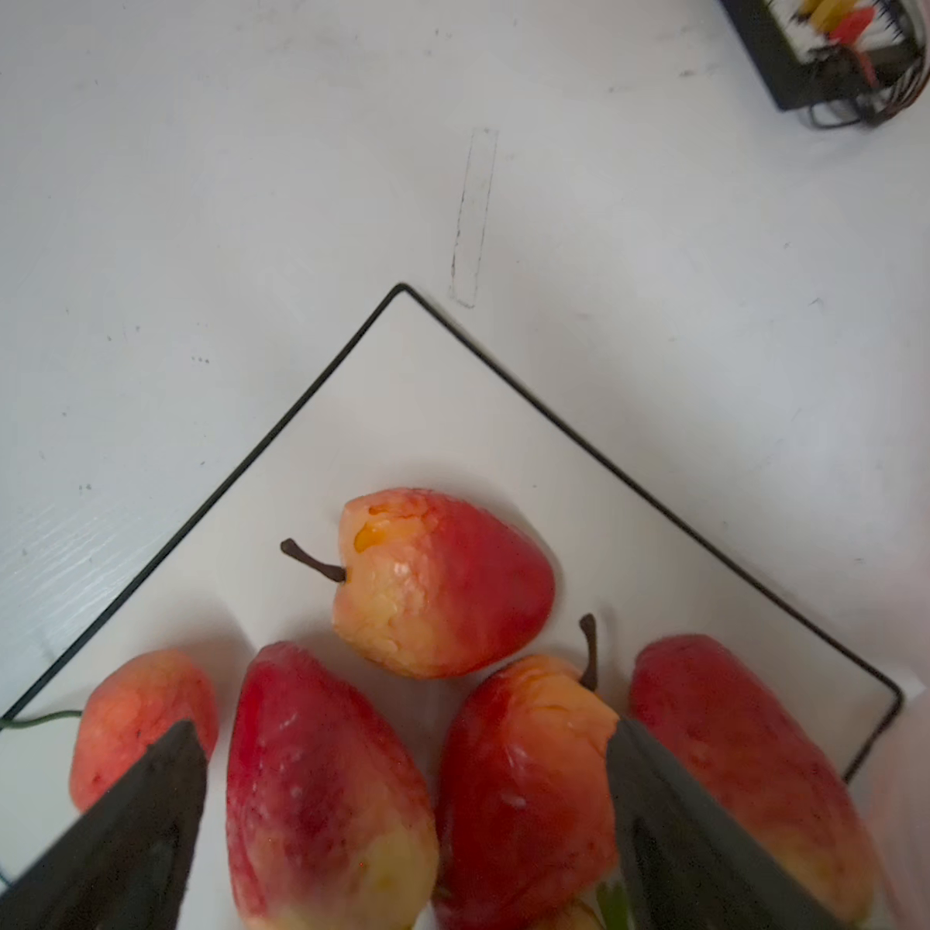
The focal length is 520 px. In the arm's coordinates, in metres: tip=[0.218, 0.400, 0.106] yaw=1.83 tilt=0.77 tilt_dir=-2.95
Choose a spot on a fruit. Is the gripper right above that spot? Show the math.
Fruit: pixel (329, 824)
Going straight down, the gripper lands at: (381, 689)
Error right in the image ~ -0.013 m
Error up in the image ~ -0.019 m
Image right, in the arm's axes = (cos(yaw), sin(yaw)) = (cos(1.83), sin(1.83)) = (-0.256, 0.967)
Image up, in the arm's axes = (-sin(yaw), cos(yaw)) = (-0.967, -0.256)
Move = error right * image right + error up * image up = -0.013 * (-0.256, 0.967) + (-0.019) * (-0.967, -0.256) = (0.022, -0.008) m
Goal = tip + move = (0.218, 0.400) + (0.022, -0.008) = (0.240, 0.392) m
Length of the move = sqrt(0.022**2 + (-0.008)**2) = 0.023 m
Lined up (within 0.02 m)? 0.023 >= 0.02, so no
